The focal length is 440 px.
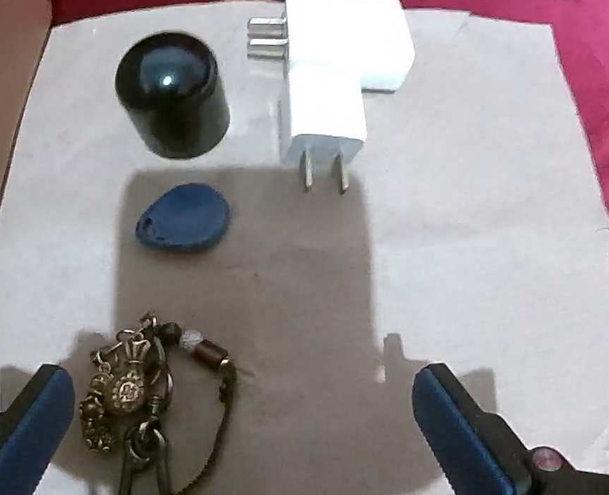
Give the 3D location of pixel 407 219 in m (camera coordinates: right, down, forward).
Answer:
(0.039, -0.010, 0.162)

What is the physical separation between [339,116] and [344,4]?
0.058 meters

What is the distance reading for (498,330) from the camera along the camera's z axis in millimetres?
151

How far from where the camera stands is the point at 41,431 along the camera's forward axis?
0.080 metres

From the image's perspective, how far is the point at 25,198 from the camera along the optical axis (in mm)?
149

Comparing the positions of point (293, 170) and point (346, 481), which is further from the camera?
point (293, 170)

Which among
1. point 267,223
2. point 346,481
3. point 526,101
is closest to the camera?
point 346,481

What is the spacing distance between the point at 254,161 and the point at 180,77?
0.045 metres

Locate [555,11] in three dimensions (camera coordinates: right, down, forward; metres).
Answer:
(0.176, -0.156, 0.228)

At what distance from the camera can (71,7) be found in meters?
0.187

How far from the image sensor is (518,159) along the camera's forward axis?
176 mm

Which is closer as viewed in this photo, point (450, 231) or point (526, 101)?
point (450, 231)

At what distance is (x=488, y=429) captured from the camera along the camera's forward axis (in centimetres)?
8.0

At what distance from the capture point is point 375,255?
0.511 ft

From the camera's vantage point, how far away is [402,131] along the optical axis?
0.173 metres

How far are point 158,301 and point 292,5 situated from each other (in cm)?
12.8

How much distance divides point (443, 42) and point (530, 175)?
76 millimetres

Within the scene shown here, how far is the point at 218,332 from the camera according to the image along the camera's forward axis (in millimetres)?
141

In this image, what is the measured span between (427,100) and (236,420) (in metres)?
0.150

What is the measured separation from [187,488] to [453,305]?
0.364 feet

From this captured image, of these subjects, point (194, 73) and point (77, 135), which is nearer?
point (194, 73)

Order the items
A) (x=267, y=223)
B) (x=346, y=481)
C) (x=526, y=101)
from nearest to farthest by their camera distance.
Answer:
(x=346, y=481) → (x=267, y=223) → (x=526, y=101)

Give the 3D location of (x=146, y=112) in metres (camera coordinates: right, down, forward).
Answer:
(-0.052, -0.045, 0.133)
